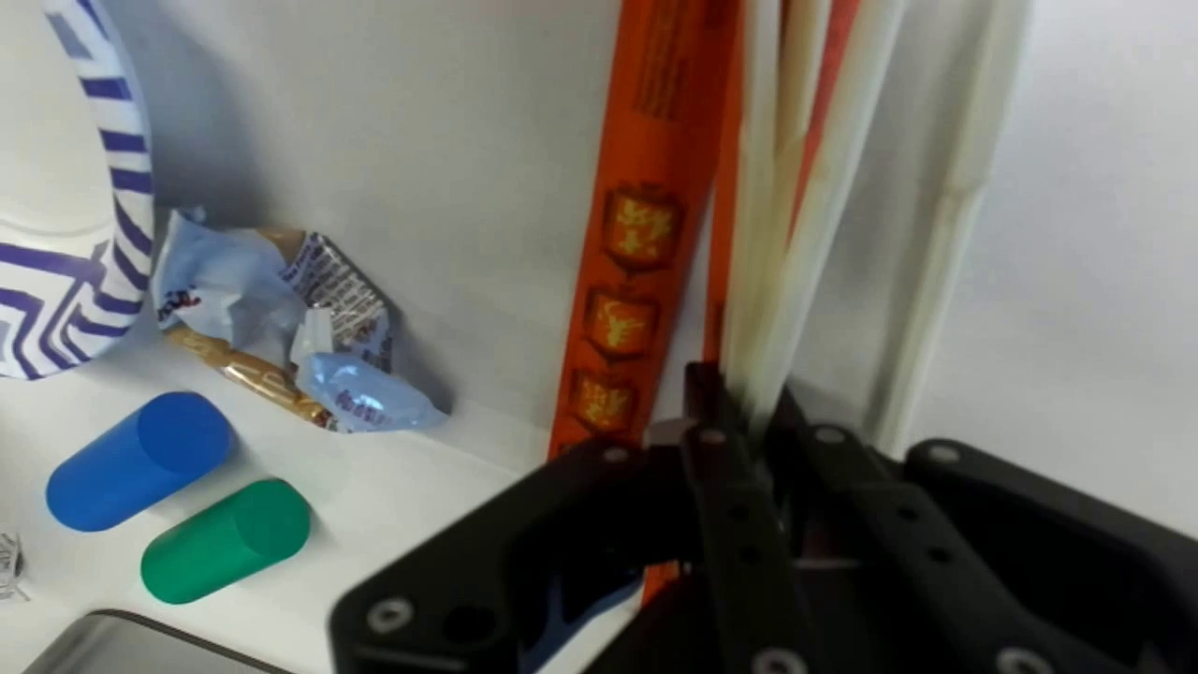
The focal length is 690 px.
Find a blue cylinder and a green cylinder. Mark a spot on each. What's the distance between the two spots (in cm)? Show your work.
Blue cylinder: at (141, 458), depth ≈ 21.5 cm
Green cylinder: at (225, 543), depth ≈ 23.0 cm
Gap across the image ≈ 3.6 cm
Depth gap = 23.0 − 21.5 = 1.5 cm
Total distance = √(gap across the image² + depth gap²) = √(3.6² + 1.5²) = 3.9 cm
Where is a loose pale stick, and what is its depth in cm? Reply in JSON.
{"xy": [954, 197], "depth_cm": 15.8}
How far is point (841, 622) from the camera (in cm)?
8.6
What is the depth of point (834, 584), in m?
0.093
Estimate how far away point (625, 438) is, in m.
0.194
